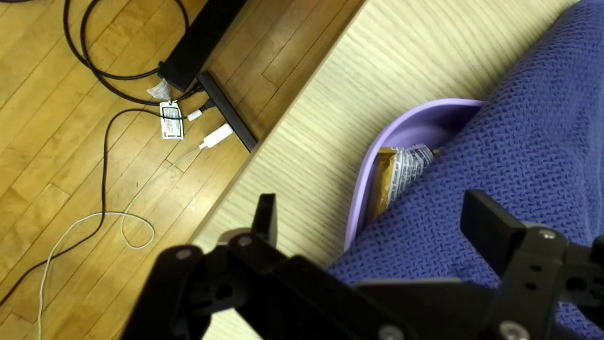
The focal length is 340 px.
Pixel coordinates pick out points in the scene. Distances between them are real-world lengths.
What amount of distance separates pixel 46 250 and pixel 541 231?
1037mm

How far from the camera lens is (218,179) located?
923 millimetres

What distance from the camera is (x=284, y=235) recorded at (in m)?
0.23

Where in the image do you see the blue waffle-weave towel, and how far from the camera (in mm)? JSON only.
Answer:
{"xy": [533, 142], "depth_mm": 198}

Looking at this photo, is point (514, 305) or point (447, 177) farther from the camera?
point (447, 177)

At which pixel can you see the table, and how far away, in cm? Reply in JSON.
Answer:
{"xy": [325, 146], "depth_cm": 22.8}

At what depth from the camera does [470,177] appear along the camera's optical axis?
0.19m

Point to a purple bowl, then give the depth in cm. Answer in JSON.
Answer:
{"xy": [363, 184], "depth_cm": 20.3}

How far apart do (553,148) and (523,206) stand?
39mm

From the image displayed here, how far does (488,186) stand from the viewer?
0.630 ft

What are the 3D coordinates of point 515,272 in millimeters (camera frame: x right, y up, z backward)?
(53, -27, -87)

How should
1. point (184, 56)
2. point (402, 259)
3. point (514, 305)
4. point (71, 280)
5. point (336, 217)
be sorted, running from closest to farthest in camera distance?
point (514, 305), point (402, 259), point (336, 217), point (184, 56), point (71, 280)

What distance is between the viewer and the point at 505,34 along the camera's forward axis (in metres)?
0.25

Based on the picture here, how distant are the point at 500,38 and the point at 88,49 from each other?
2.939 feet

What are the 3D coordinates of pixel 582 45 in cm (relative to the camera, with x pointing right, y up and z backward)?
(17.8, 7.8, -22.1)

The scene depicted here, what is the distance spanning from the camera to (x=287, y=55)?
93.3 centimetres

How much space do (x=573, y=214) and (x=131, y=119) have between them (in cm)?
89.7

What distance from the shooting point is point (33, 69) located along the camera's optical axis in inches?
31.68

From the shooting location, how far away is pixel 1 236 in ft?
2.69

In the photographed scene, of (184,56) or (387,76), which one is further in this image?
(184,56)
